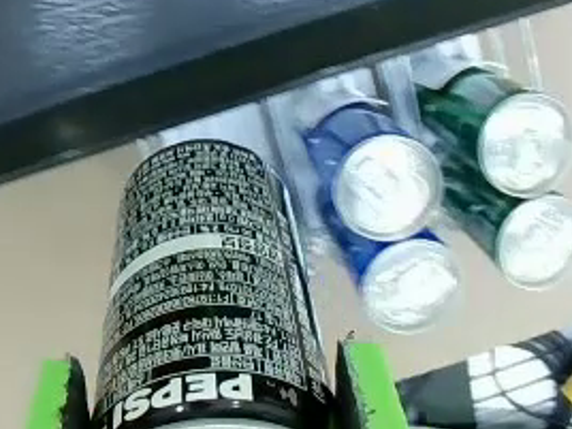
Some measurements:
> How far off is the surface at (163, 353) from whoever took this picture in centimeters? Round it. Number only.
14
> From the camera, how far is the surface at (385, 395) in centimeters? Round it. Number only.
13
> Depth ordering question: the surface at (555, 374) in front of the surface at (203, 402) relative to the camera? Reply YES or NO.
NO
